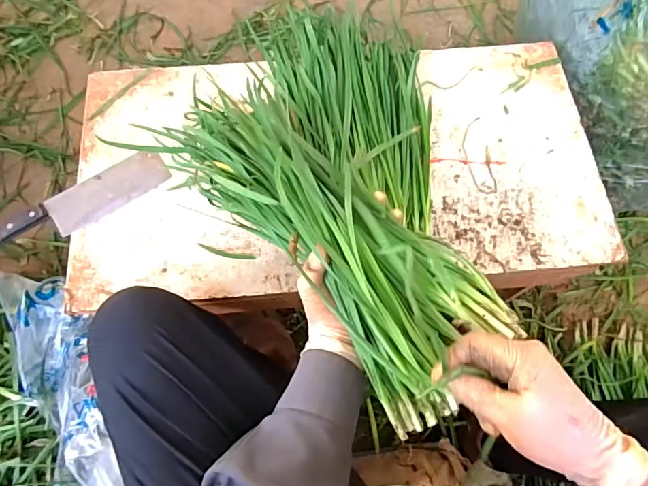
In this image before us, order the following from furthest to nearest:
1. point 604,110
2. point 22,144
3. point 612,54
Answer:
point 22,144
point 604,110
point 612,54

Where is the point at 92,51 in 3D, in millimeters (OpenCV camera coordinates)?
(-585, -485, 1151)

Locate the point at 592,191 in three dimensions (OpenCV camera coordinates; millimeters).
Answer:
(397, -76, 667)

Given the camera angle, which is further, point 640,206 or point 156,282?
point 640,206

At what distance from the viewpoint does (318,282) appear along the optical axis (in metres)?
0.46

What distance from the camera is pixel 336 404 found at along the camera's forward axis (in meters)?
0.44

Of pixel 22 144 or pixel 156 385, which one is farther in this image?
pixel 22 144

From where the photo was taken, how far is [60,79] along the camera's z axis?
1.12m

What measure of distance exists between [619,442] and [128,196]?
0.63m

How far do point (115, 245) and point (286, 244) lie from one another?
28.6 cm

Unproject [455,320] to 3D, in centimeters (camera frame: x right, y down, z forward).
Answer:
(12.8, 7.6, 44.0)

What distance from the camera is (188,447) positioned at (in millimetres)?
416

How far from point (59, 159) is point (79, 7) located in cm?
45.5

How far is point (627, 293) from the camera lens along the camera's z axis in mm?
940

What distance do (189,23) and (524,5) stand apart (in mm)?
813

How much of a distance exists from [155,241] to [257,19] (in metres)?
0.80

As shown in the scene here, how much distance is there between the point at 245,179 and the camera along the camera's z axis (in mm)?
510

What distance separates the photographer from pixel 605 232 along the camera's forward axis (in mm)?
642

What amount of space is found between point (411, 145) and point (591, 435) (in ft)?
1.46

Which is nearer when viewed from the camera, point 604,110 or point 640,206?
point 604,110

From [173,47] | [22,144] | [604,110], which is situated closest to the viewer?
[604,110]

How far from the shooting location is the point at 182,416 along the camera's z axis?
424mm

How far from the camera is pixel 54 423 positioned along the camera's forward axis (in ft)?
2.28
